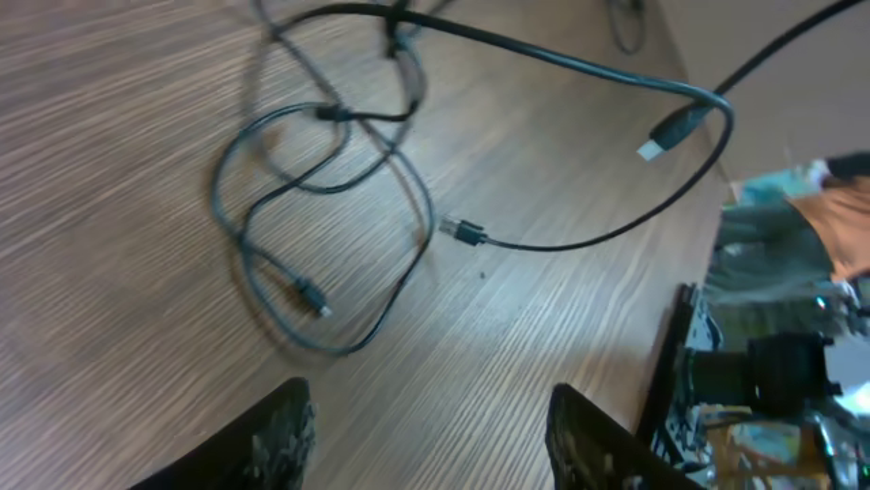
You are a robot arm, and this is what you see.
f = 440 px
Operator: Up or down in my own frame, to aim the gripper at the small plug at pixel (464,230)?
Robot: down
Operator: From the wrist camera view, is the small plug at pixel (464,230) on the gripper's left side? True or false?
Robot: false
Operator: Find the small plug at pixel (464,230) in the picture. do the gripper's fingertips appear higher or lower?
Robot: lower
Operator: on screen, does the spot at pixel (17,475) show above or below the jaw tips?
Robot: below
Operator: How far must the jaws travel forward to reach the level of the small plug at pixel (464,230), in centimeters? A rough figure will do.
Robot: 24
